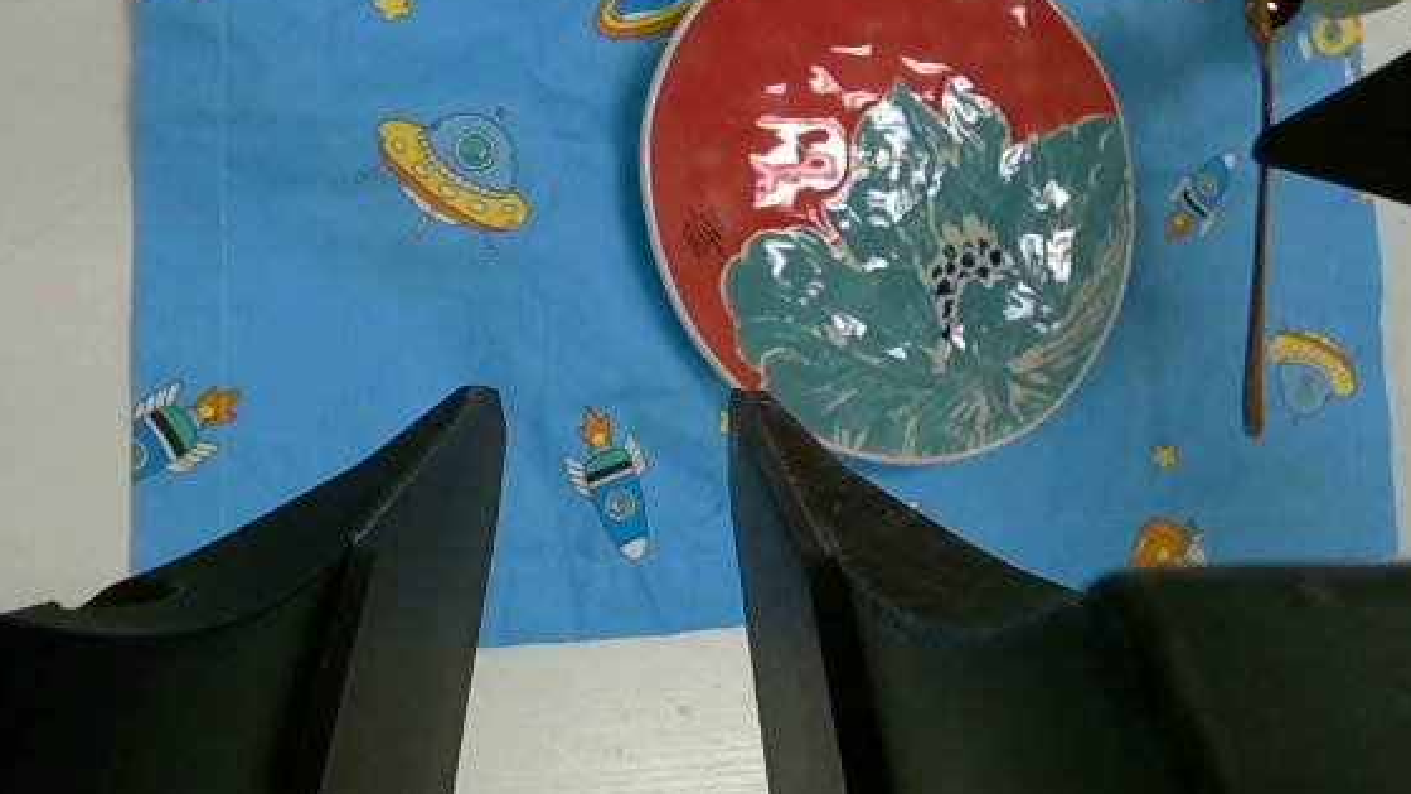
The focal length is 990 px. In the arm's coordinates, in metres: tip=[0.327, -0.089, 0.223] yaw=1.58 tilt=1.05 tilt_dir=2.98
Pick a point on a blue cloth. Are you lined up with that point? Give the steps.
Blue cloth: at (369, 6)
Where the gripper would land if lowered vertically: (467, 421)
Gap right in the picture ≈ -0.038 m
Gap up in the picture ≈ 0.145 m
Picture right, in the arm's axes = (cos(yaw), sin(yaw)) = (cos(1.58), sin(1.58)) = (-0.009, 1.000)
Picture up, in the arm's axes = (-sin(yaw), cos(yaw)) = (-1.000, -0.009)
Move = gap right × picture right + gap up × picture up = -0.038 × (-0.009, 1.000) + 0.145 × (-1.000, -0.009) = (-0.145, -0.039) m
Goal = tip + move = (0.327, -0.089) + (-0.145, -0.039) = (0.182, -0.128) m
Distance to move = √((-0.145)² + (-0.039)²) = 0.150 m
Lined up (within 0.02 m)? 0.150 ≥ 0.02, so no
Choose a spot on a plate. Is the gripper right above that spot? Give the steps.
Plate: at (888, 165)
Where the gripper would land if lowered vertically: (467, 421)
Gap right in the picture ≈ 0.164 m
Gap up in the picture ≈ 0.100 m
Picture right, in the arm's axes = (cos(yaw), sin(yaw)) = (cos(1.58), sin(1.58)) = (-0.009, 1.000)
Picture up, in the arm's axes = (-sin(yaw), cos(yaw)) = (-1.000, -0.009)
Move = gap right × picture right + gap up × picture up = 0.164 × (-0.009, 1.000) + 0.100 × (-1.000, -0.009) = (-0.101, 0.163) m
Goal = tip + move = (0.327, -0.089) + (-0.101, 0.163) = (0.226, 0.074) m
Distance to move = √((-0.101)² + 0.163²) = 0.192 m
Lined up (within 0.02 m)? 0.192 ≥ 0.02, so no
